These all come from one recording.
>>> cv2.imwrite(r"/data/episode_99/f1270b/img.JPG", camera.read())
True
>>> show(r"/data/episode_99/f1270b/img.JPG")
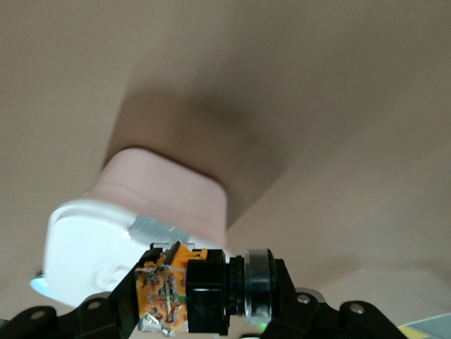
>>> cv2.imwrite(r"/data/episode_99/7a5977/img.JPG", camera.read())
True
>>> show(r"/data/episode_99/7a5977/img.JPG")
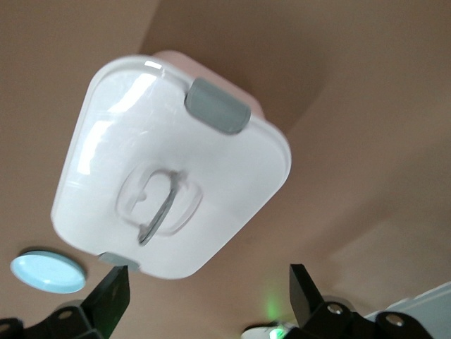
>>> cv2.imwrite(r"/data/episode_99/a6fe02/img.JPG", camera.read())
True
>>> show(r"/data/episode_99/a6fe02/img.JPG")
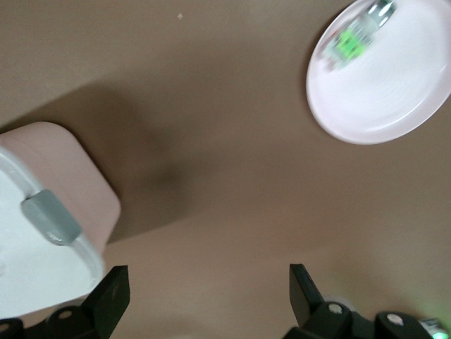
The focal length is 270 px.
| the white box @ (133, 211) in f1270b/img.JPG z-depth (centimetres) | 30.7 |
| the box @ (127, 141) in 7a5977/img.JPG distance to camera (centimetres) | 29.8 |
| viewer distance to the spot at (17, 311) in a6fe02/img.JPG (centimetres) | 37.5 |
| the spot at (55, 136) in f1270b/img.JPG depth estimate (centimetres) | 42.5 |
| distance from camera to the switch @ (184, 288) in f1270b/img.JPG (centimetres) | 12.4 |
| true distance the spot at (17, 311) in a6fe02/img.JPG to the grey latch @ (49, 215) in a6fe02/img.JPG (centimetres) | 19.6 |
